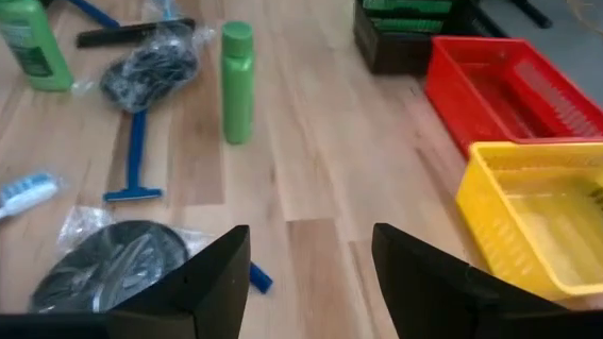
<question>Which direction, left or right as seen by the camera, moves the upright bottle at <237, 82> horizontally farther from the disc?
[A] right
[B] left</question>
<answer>A</answer>
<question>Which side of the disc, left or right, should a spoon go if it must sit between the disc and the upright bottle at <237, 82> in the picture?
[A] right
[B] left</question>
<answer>A</answer>
